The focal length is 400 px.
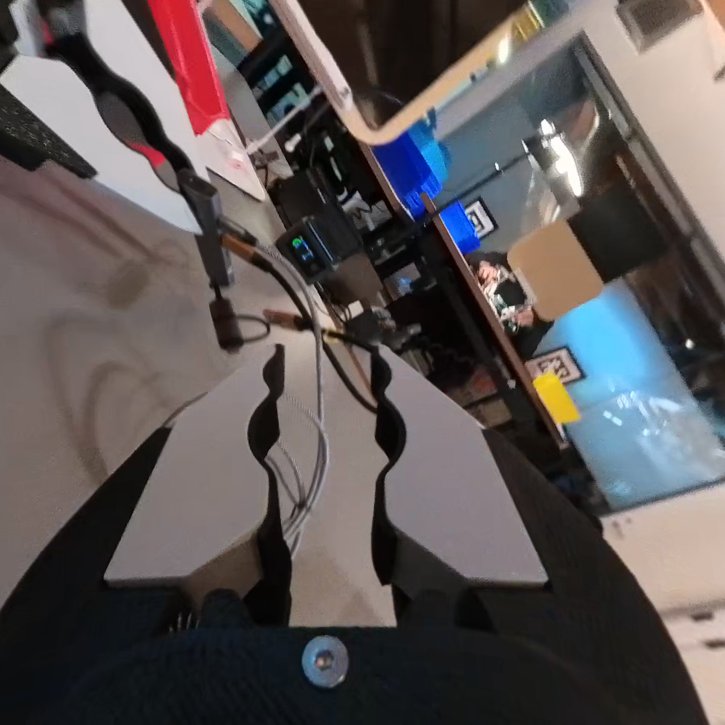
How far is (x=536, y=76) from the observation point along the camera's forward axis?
366.9 cm

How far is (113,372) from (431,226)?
1730 millimetres

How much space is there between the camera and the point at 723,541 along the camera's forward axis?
3.430 m

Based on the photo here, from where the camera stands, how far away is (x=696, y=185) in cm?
329.6

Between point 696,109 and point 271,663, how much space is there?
175.17 inches

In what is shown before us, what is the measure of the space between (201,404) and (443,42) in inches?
22.66

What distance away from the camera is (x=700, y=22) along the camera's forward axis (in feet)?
10.579

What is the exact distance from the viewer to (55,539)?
0.063 metres

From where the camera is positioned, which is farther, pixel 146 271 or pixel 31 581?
pixel 146 271

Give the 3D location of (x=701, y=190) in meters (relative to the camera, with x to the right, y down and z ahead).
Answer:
(2.496, -1.266, 3.288)

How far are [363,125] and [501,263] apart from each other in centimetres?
183.7

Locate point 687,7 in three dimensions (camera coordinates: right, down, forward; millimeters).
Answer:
(2300, -2537, 3231)

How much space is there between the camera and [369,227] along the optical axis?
9.731ft

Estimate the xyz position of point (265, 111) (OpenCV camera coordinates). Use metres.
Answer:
(-0.567, -1.423, 2.315)

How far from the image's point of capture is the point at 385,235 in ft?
7.122

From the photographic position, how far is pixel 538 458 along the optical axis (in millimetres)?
3854

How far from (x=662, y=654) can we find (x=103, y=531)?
8.7 cm

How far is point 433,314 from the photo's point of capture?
1971mm

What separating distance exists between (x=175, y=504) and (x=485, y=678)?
0.057 m
